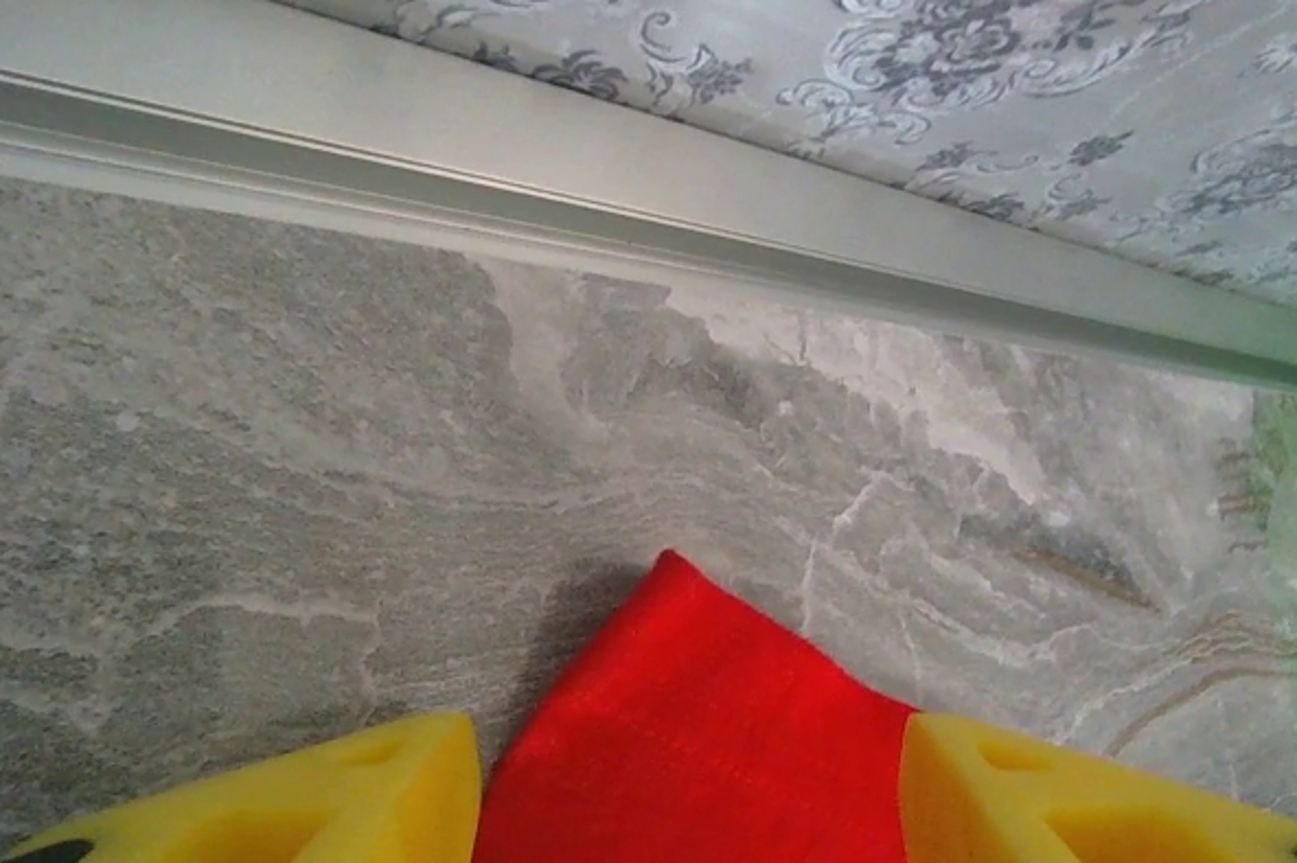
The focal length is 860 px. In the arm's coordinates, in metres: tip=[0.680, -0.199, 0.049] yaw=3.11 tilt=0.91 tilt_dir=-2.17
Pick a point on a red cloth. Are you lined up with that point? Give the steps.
Red cloth: at (693, 804)
Spot straight below the gripper: (606, 753)
Error right in the picture ≈ 0.013 m
Error up in the picture ≈ -0.007 m
Picture right, in the arm's axes = (cos(yaw), sin(yaw)) = (cos(3.11), sin(3.11)) = (-1.000, 0.032)
Picture up, in the arm's axes = (-sin(yaw), cos(yaw)) = (-0.032, -1.000)
Move = error right · picture right + error up · picture up = 0.013 · (-1.000, 0.032) + (-0.007) · (-0.032, -1.000) = (-0.013, 0.007) m
New position = tip + move = (0.680, -0.199) + (-0.013, 0.007) = (0.667, -0.192) m
Distance to move = √((-0.013)² + 0.007²) = 0.015 m
Lined up (within 0.02 m)? 0.015 < 0.02, so yes
